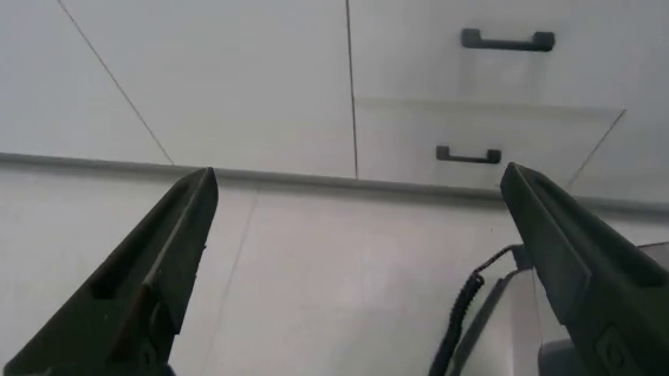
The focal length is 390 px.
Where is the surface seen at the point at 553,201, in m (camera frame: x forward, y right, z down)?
(0.106, 0.060, 0.004)

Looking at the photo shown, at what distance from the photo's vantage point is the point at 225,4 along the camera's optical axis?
1.590 feet

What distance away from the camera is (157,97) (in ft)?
2.095

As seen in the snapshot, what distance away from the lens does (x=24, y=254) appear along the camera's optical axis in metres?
0.819

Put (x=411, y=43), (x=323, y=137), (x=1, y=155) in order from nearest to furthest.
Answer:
1. (x=411, y=43)
2. (x=323, y=137)
3. (x=1, y=155)

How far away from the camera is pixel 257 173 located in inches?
32.26

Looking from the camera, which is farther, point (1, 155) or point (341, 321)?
point (1, 155)

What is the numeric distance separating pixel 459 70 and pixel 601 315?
0.485 metres

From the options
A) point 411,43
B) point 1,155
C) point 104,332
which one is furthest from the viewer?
point 1,155

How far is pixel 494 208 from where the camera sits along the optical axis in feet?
2.642

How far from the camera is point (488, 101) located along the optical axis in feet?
1.813

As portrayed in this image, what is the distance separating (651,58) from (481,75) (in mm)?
196

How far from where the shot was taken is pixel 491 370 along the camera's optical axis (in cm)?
43.7

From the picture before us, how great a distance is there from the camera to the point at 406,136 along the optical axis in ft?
2.085

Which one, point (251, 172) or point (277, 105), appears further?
point (251, 172)

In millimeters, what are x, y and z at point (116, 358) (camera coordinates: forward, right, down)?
(67, -39, 30)

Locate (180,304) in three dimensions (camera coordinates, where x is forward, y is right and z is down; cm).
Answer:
(9.4, -3.8, 2.9)

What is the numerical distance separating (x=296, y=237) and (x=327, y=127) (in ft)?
0.880

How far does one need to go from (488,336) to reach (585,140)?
346mm

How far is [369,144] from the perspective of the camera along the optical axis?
66.4cm

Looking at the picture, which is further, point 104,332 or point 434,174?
point 434,174

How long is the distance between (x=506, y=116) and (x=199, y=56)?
1.502ft

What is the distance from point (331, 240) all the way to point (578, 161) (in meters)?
0.465
